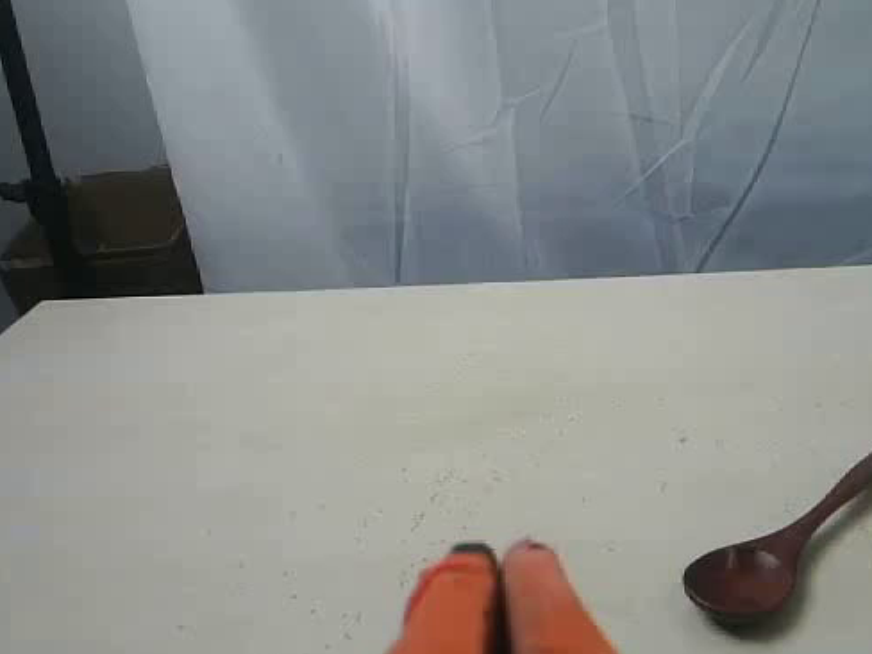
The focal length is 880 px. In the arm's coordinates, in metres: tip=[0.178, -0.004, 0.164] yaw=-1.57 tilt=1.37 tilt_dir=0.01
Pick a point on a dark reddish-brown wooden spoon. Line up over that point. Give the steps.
Dark reddish-brown wooden spoon: at (740, 581)
Going straight down, the gripper lands: below the picture
Gap right in the picture ≈ 0.091 m
Gap up in the picture ≈ 0.184 m
Picture right, in the arm's axes = (cos(yaw), sin(yaw)) = (cos(-1.57), sin(-1.57)) = (0.001, -1.000)
Picture up, in the arm's axes = (-sin(yaw), cos(yaw)) = (1.000, 0.001)
Move = gap right × picture right + gap up × picture up = 0.091 × (0.001, -1.000) + 0.184 × (1.000, 0.001) = (0.184, -0.091) m
New position = tip + move = (0.178, -0.004) + (0.184, -0.091) = (0.362, -0.095) m
Distance to move = √(0.184² + (-0.091)²) = 0.205 m
Lined up to begin with (within 0.02 m)? 0.205 ≥ 0.02, so no
